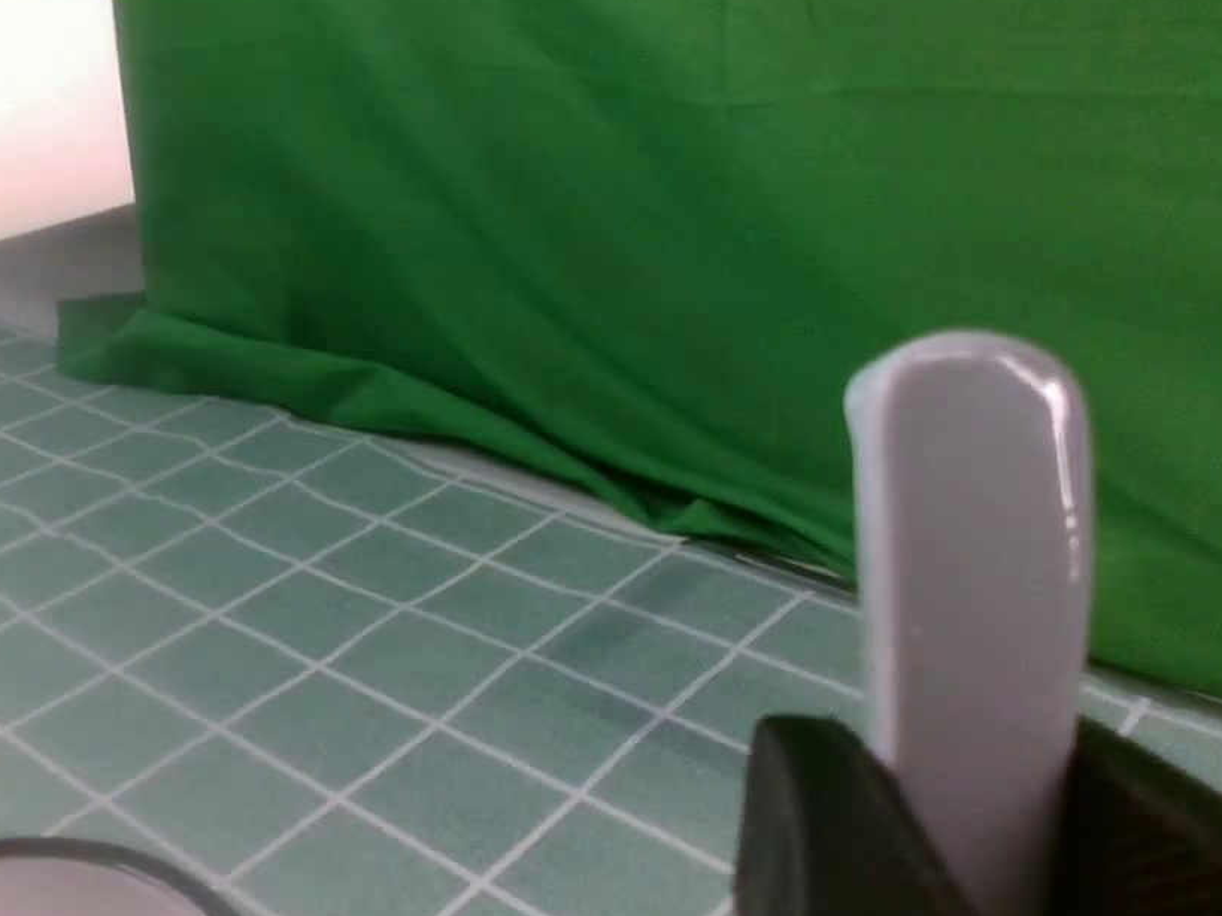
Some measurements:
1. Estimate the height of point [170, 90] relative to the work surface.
around 121 mm
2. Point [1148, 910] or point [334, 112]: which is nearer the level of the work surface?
point [334, 112]
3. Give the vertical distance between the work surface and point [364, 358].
around 20 mm
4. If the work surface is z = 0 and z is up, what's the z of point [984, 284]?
around 99 mm
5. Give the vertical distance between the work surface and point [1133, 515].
around 43 mm
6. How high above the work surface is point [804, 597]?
around 0 mm
